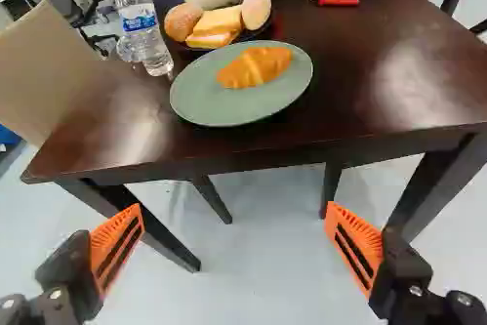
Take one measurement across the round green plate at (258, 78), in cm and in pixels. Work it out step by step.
Actual size ~ 24.7 cm
Edges: (170, 100), (313, 66)
Size in pixels = sqrt((313 - 170)**2 + (100 - 66)**2) = 147 px
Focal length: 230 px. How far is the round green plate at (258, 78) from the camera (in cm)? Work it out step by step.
Depth = focal length * actual size / size in pixels = 230 * 24.7 / 147 = 38.6 cm
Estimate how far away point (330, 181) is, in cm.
72.6
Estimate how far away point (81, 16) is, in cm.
231.1
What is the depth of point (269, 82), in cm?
39.9
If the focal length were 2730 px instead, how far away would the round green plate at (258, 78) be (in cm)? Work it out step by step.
Depth = focal length * actual size / size in pixels = 2730 * 24.7 / 147 = 458.7 cm
